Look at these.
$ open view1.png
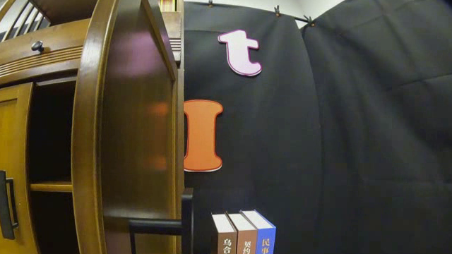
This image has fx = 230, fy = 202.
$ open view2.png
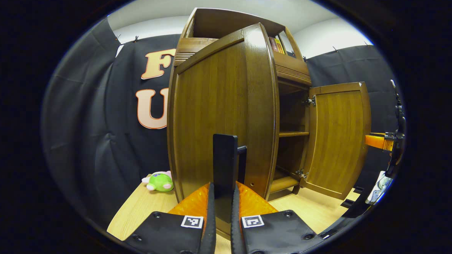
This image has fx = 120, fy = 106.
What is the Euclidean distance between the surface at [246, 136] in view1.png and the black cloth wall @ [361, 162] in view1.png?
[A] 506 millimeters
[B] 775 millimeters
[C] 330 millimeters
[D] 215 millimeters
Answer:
[A] 506 millimeters
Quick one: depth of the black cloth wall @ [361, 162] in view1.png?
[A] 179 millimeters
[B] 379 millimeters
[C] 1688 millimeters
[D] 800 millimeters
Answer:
[D] 800 millimeters
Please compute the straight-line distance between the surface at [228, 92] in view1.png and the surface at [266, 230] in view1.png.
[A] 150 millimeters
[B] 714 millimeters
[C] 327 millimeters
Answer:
[B] 714 millimeters
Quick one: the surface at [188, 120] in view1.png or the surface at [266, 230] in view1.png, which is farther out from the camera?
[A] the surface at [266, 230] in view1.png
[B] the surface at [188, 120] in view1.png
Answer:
[B] the surface at [188, 120] in view1.png
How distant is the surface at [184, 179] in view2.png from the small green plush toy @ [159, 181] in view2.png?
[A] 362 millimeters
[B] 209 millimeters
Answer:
[A] 362 millimeters
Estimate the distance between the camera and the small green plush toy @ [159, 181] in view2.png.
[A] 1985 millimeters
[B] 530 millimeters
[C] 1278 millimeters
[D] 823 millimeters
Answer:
[B] 530 millimeters
